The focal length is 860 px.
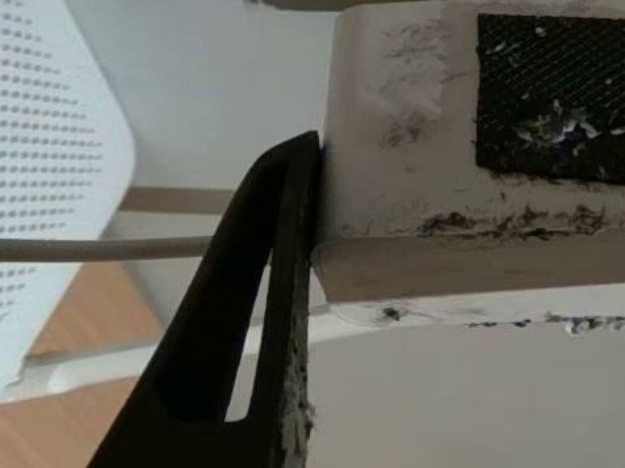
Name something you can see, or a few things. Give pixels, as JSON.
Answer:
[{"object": "adapter", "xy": [519, 157]}]

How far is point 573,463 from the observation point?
47.5 centimetres

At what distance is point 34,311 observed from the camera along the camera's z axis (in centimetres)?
29.6

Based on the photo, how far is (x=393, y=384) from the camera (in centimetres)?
44.9

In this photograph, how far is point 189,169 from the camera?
1.131ft

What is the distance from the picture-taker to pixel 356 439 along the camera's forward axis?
19.98 inches

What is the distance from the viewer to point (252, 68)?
303mm
